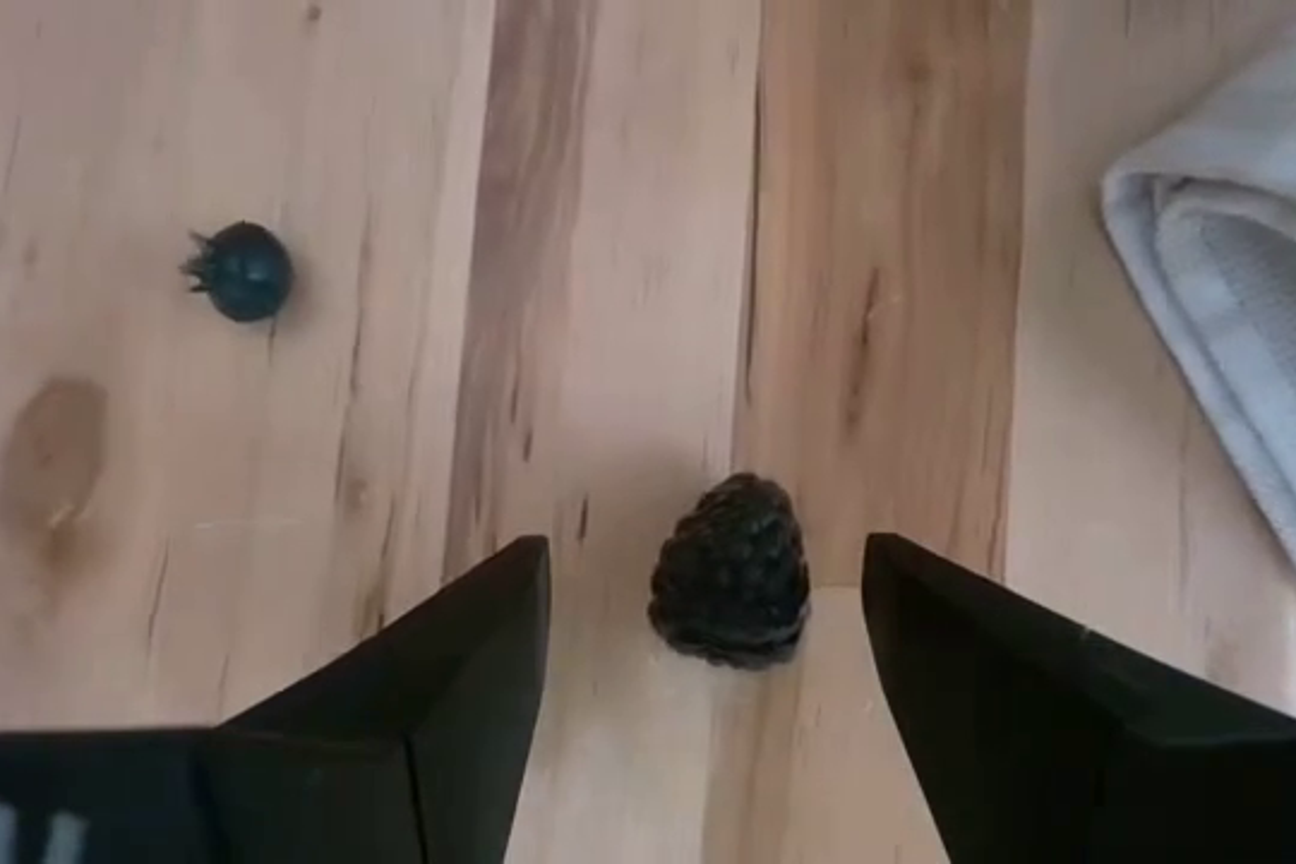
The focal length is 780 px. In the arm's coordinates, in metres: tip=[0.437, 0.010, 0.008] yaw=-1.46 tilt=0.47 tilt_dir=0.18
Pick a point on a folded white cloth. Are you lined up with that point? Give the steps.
Folded white cloth: at (1254, 289)
Spot straight below the gripper: (720, 565)
Error right in the image ≈ 0.077 m
Error up in the image ≈ 0.040 m
Image right, in the arm's axes = (cos(yaw), sin(yaw)) = (cos(-1.46), sin(-1.46)) = (0.111, -0.994)
Image up, in the arm's axes = (-sin(yaw), cos(yaw)) = (0.994, 0.111)
Move = error right · image right + error up · image up = 0.077 · (0.111, -0.994) + 0.040 · (0.994, 0.111) = (0.048, -0.072) m
Target = tip + move = (0.437, 0.010) + (0.048, -0.072) = (0.485, -0.062) m
Length of the move = √(0.048² + (-0.072)²) = 0.087 m
Lined up (within 0.02 m)? 0.087 ≥ 0.02, so no
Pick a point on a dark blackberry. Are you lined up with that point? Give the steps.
Dark blackberry: at (730, 570)
Spot straight below the gripper: (720, 565)
Error right in the image ≈ 0.001 m
Error up in the image ≈ 0.000 m
Image right, in the arm's axes = (cos(yaw), sin(yaw)) = (cos(-1.46), sin(-1.46)) = (0.111, -0.994)
Image up, in the arm's axes = (-sin(yaw), cos(yaw)) = (0.994, 0.111)
Move = error right · image right + error up · image up = 0.001 · (0.111, -0.994) + 0.000 · (0.994, 0.111) = (0.000, -0.001) m
Target = tip + move = (0.437, 0.010) + (0.000, -0.001) = (0.437, 0.009) m
Length of the move = √(0.000² + (-0.001)²) = 0.001 m
Lined up (within 0.02 m)? 0.001 < 0.02, so yes
